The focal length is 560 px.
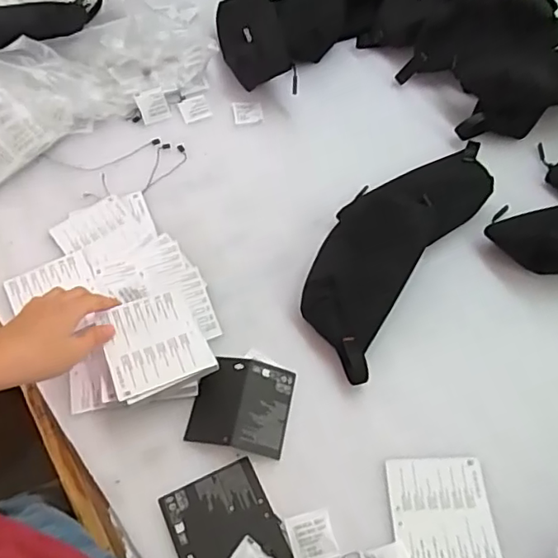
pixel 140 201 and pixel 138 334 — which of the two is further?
pixel 140 201

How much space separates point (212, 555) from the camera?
48.1 cm

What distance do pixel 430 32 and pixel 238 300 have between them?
48.6cm

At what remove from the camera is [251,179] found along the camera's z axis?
71.8 centimetres

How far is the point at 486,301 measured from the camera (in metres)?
0.641

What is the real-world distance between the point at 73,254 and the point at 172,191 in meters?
0.145

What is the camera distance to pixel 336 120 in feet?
2.461

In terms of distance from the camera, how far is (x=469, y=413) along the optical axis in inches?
22.45

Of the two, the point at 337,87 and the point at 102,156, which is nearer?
the point at 102,156

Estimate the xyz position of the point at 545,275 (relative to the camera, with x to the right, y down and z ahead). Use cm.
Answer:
(31.0, -0.4, 65.3)

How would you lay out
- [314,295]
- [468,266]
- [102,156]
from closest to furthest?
[314,295] → [468,266] → [102,156]

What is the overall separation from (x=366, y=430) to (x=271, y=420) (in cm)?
9.3

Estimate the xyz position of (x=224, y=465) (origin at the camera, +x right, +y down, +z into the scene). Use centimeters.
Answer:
(-5.1, 17.4, 52.3)

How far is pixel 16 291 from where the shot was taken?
2.023ft

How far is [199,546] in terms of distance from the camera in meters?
0.484

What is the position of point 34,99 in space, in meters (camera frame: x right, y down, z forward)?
(-0.306, -0.225, 0.703)

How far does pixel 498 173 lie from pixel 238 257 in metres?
0.354

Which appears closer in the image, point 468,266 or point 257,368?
point 257,368

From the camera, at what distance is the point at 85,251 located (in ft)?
2.114

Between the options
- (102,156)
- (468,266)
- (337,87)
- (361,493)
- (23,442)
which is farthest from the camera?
(23,442)

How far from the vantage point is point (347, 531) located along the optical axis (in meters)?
0.496

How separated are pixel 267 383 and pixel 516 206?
384 millimetres

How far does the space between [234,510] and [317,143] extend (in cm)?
45.2
